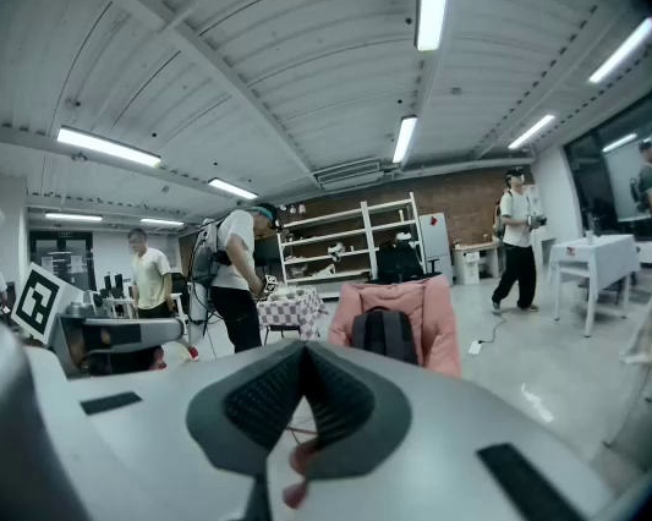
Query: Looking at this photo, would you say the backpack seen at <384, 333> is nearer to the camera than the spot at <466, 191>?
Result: yes
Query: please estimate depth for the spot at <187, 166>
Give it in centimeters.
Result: I'd say 237.1 centimeters.
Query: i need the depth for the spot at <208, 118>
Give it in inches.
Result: It's about 61.3 inches away.
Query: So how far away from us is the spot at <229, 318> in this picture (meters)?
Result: The camera is 1.056 meters from the spot at <229, 318>.
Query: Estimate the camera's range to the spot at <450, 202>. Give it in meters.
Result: Approximately 3.775 meters.
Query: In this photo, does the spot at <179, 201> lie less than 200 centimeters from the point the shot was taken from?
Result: no
